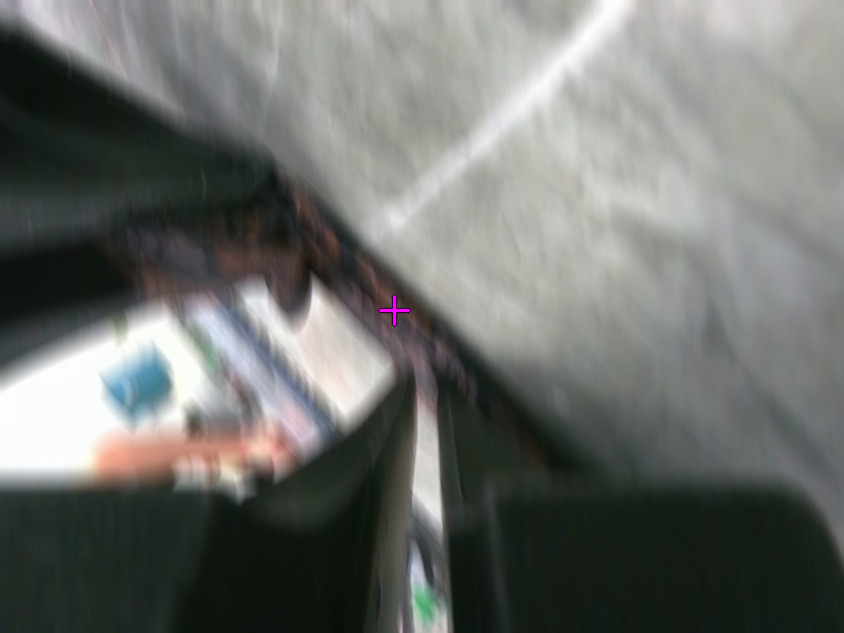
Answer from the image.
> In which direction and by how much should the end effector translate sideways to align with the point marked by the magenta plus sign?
8mm to the left
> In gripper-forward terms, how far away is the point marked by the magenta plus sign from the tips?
9mm
